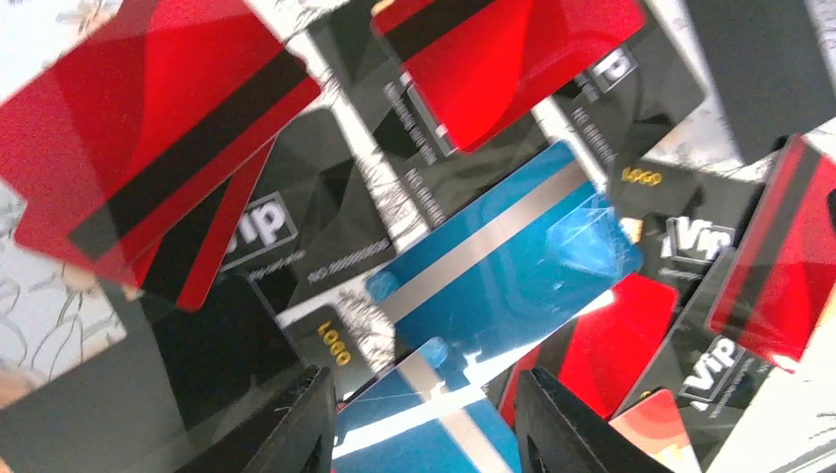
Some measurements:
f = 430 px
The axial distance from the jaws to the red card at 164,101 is 0.06 m.
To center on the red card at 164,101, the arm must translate left.
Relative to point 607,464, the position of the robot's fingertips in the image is higher.
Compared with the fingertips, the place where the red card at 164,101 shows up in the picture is higher.
